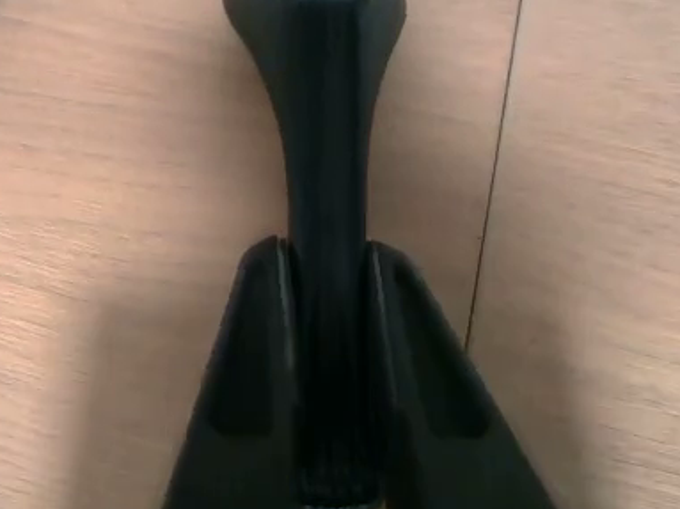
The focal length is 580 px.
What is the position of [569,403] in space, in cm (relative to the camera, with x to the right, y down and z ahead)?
(5.2, 3.4, 13.6)

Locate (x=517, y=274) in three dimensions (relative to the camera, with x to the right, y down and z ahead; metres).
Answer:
(0.044, 0.005, 0.149)

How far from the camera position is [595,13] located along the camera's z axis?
18.9 cm

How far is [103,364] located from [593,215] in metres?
0.130

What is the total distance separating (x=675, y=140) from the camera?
0.172 metres

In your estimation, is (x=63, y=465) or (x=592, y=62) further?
(x=592, y=62)

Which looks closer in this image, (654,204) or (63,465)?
(63,465)

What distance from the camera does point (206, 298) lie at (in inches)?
5.41

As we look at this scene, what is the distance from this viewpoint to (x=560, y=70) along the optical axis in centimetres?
18.0

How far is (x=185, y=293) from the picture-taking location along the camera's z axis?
13.8 centimetres

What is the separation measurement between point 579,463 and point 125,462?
100 millimetres

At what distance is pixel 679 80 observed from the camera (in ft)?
0.595

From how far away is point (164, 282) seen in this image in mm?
139

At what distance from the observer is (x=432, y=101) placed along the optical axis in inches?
6.72

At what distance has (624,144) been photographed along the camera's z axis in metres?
0.170

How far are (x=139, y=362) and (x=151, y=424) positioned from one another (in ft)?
0.048

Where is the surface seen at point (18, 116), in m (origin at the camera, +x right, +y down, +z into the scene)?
(-0.086, -0.037, 0.149)

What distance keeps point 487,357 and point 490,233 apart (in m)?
0.033

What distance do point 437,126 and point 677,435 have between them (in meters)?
0.096

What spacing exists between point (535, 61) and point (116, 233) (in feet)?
0.430
